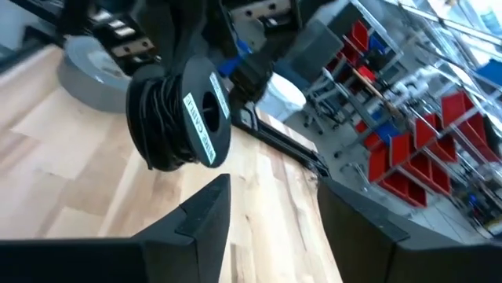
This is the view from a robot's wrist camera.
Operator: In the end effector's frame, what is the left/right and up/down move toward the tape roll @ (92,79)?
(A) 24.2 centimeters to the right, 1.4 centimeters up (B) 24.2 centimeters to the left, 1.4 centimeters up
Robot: (B)
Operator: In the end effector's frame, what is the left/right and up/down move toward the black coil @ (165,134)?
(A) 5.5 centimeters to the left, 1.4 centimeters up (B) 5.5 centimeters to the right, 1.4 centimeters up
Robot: (A)
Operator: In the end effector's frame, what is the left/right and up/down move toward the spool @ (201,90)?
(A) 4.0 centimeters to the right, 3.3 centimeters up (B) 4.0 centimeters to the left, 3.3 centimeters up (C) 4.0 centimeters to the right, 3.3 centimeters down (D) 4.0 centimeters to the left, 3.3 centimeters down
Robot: (B)
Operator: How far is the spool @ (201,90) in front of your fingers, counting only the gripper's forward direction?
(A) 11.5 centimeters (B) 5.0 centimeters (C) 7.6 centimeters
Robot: (B)
